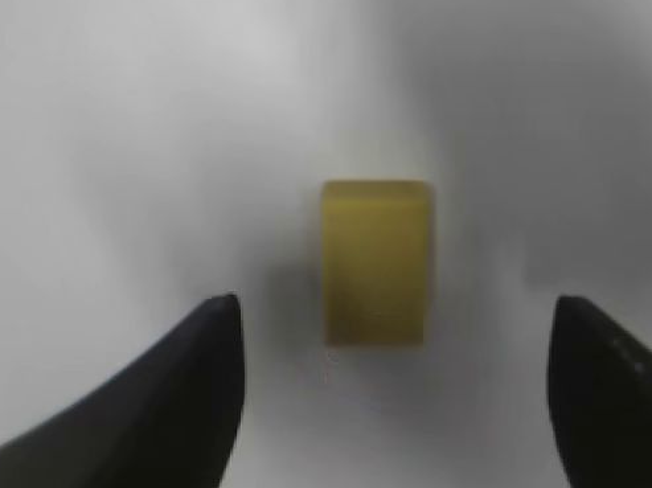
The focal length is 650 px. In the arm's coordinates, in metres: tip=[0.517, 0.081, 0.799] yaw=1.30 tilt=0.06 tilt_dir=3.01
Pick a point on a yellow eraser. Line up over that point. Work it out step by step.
Yellow eraser: at (377, 259)
Going straight down, the gripper lands at: (394, 322)
Offset right in the image ≈ -0.004 m
Offset up in the image ≈ 0.013 m
Image right, in the arm's axes = (cos(yaw), sin(yaw)) = (cos(1.30), sin(1.30)) = (0.267, 0.964)
Image up, in the arm's axes = (-sin(yaw), cos(yaw)) = (-0.964, 0.267)
Move = offset right × image right + offset up × image up = -0.004 × (0.267, 0.964) + 0.013 × (-0.964, 0.267) = (-0.014, 0.000) m
Target = tip + move = (0.517, 0.081) + (-0.014, 0.000) = (0.503, 0.081) m
Distance to move = √((-0.014)² + 0.000²) = 0.014 m
Lined up already (within 0.02 m)? 0.014 < 0.02, so yes
